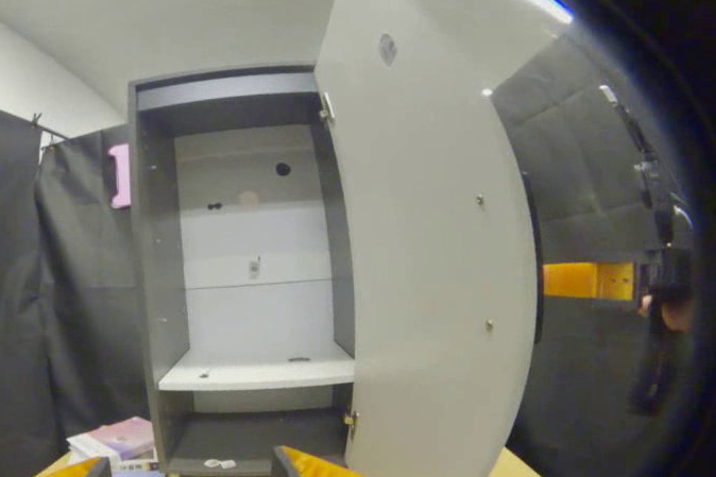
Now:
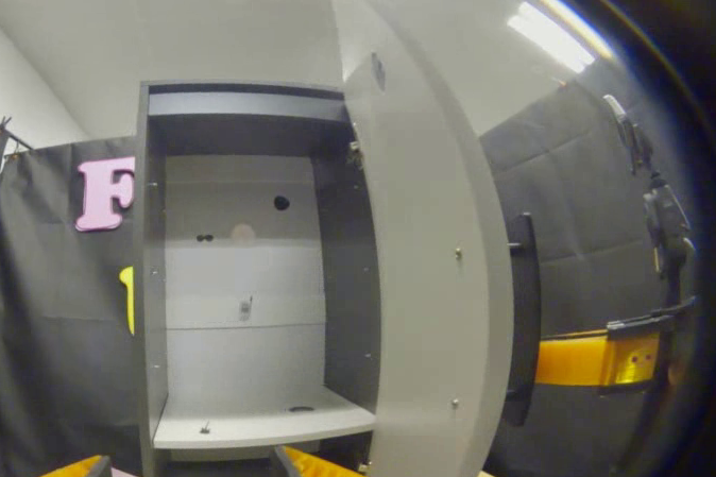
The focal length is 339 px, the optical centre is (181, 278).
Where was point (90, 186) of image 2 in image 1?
[120, 167]
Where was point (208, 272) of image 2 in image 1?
[220, 236]
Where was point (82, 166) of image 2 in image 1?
[112, 150]
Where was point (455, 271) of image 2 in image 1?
[396, 224]
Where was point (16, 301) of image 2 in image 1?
[64, 276]
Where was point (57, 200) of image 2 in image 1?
[93, 182]
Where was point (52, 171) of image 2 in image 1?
[86, 157]
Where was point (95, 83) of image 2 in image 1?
[120, 67]
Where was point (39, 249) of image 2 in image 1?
[81, 228]
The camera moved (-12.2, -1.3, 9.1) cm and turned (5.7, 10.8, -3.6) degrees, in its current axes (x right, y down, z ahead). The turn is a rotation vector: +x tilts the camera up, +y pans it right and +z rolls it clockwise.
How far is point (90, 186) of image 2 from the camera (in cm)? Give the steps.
In image 1: (120, 167)
Lens distortion: too large to triangulate
Estimated depth ≈ 122.1 cm
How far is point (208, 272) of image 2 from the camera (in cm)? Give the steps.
In image 1: (220, 236)
Lens distortion: small
With the camera's turn undone = (220, 236) rotated by (-5.7, -10.8, 3.6) degrees = (157, 271)
Shift in x = 157 - 208 = -51 px
Pixels from centre = 157 - 181 = -24 px
Depth = (focal length × move right - pixels from centre × move ahead) / shift = (339 × (-12.2) - (-24) × 9.1) / (-51) = (-4135.8 - (-218.4)) / (-51) = -3917.4 / (-51) = 76.8 cm
